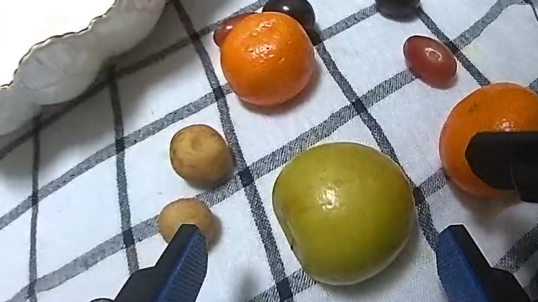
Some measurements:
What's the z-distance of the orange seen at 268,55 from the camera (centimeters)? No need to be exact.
17
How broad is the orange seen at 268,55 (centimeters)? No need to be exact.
4
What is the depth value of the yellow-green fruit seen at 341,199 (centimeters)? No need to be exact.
12
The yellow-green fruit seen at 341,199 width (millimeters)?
42
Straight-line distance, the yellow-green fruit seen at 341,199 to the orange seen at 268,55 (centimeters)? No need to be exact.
8
